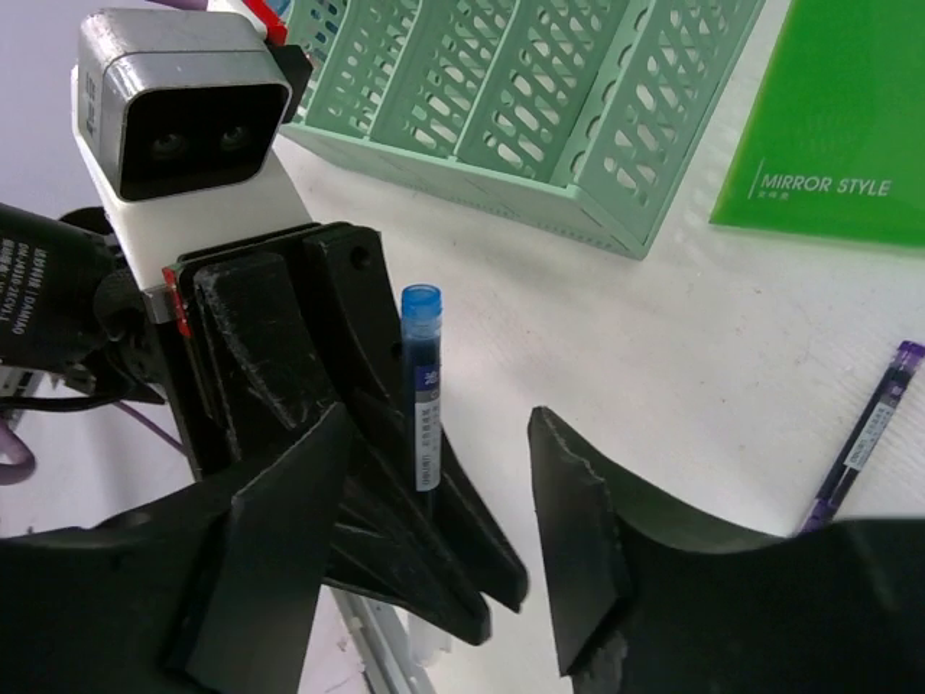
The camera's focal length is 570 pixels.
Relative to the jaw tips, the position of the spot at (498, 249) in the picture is higher.
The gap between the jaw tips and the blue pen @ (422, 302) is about 34 millimeters.
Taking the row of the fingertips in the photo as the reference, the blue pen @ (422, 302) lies above it.
